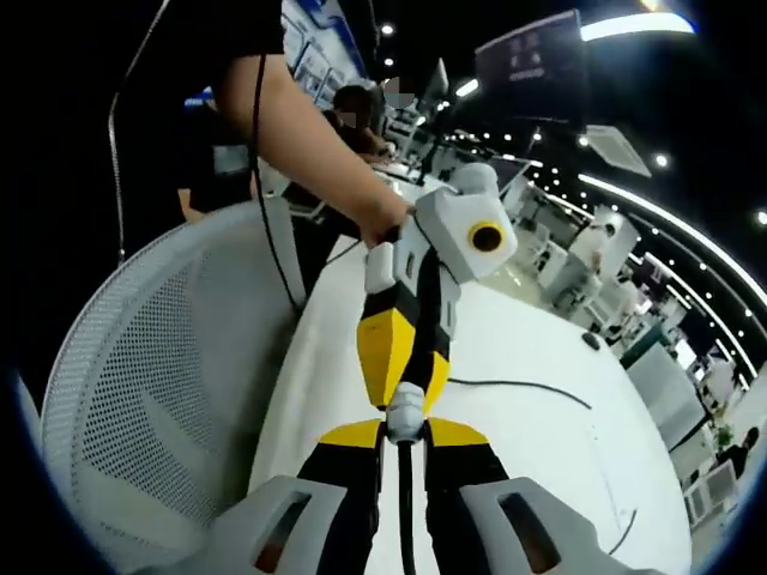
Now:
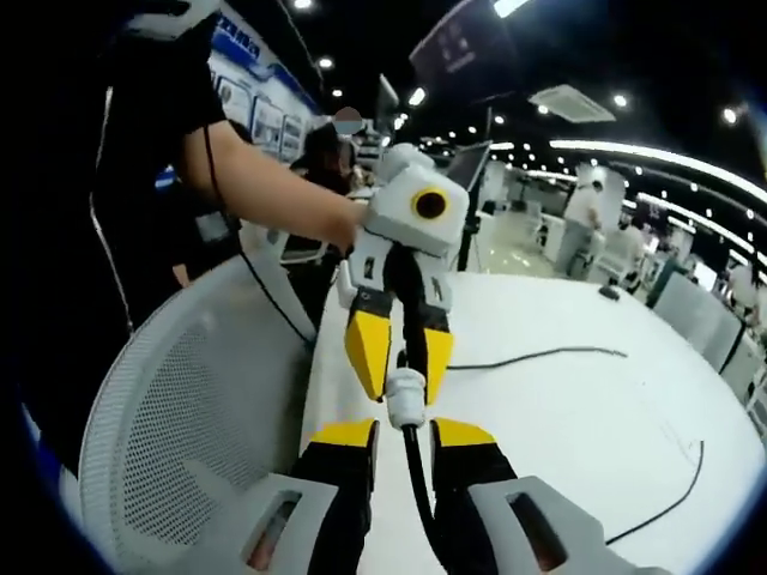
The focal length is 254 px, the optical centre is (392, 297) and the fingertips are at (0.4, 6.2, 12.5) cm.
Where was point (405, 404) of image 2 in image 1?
[407, 420]
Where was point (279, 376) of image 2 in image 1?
[260, 336]
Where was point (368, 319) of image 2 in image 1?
[400, 321]
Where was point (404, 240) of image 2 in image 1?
[442, 252]
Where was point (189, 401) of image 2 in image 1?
[164, 347]
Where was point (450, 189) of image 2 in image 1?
[507, 230]
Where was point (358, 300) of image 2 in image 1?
[396, 295]
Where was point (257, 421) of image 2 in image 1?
[227, 378]
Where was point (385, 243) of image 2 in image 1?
[420, 244]
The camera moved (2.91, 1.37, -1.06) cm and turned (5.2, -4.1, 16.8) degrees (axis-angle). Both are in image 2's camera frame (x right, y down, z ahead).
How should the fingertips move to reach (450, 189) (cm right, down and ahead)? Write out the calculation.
In image 1: (507, 230)
Lens distortion: too large to triangulate
Estimated depth ≈ 17.8 cm
Right of the camera ≈ 4.4 cm
Down from the camera ≈ -8.2 cm
Offset = (right, down, depth) - fingertips = (4.4, -8.2, 17.8) - (0.4, 6.2, 12.5) = (4.0, -14.4, 5.3) cm
Between the fingers? no
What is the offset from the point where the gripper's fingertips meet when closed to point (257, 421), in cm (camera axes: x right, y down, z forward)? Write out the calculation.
In image 1: (227, 378)
Lens distortion: too large to triangulate
Estimated depth ≈ 21.7 cm
Right of the camera ≈ -14.3 cm
Down from the camera ≈ 13.0 cm
Offset = (right, down, depth) - fingertips = (-14.3, 13.0, 21.7) - (0.4, 6.2, 12.5) = (-14.7, 6.8, 9.2) cm
Between the fingers? no
